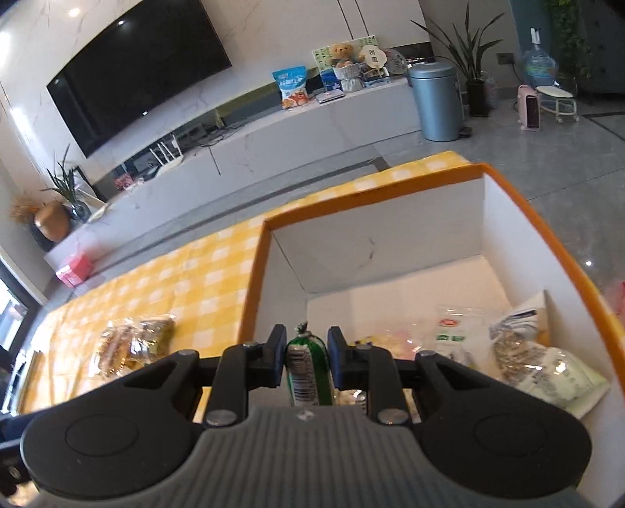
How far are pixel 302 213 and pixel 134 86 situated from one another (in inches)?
67.56

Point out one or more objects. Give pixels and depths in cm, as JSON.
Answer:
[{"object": "small green packet", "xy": [309, 371], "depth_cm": 11.5}, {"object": "orange box", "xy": [391, 188], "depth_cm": 23.4}]

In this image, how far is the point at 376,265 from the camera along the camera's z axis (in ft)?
0.949

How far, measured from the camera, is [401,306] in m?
0.275

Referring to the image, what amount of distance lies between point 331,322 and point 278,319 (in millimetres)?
74

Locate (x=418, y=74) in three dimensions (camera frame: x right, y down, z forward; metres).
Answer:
(0.513, -0.882, 1.092)

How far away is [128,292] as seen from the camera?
49.7 centimetres

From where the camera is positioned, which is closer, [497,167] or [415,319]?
[415,319]

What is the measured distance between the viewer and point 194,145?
160.9 centimetres

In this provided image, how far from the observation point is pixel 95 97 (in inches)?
47.98

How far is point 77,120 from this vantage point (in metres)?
1.283

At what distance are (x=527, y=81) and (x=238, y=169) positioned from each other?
200.2 cm

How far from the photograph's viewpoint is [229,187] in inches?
63.00

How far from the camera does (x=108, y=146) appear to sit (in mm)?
1544

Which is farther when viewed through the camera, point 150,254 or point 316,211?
point 150,254

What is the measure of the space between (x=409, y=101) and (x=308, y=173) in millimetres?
682

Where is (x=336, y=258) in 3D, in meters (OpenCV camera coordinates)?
(0.027, -0.004, 0.285)
